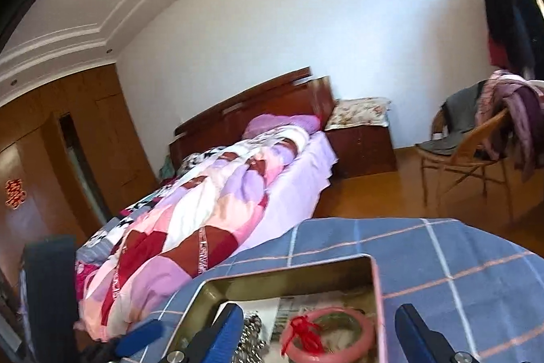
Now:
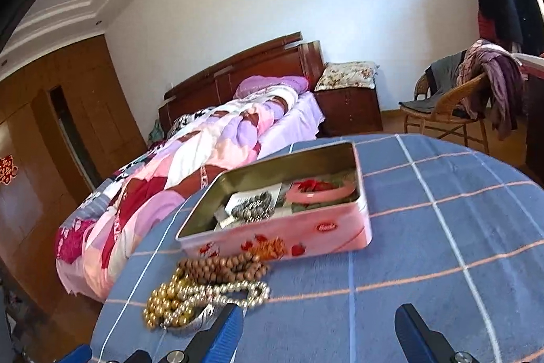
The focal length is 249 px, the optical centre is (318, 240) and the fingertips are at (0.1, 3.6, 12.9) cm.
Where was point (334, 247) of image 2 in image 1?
out of view
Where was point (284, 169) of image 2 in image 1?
[284, 279]
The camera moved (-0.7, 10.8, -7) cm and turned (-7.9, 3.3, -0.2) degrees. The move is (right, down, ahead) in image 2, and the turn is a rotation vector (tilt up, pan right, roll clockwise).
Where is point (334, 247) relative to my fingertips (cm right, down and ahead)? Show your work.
Same point in image 1: out of view, so can't triangulate
Depth by eye ~ 21.8 cm
Right of the camera = (x - centre x) * depth / focal length = (334 - 318) * 21.8 / 249 = 1.4 cm
Down from the camera = (y - centre y) * depth / focal length = (247 - 240) * 21.8 / 249 = 0.6 cm
Offset = (right, down, depth) - fingertips = (1.4, 0.6, 21.8) - (0.1, 3.6, 12.9) = (1.3, -3.0, 8.9) cm
Would closing now pinch that exact spot? no
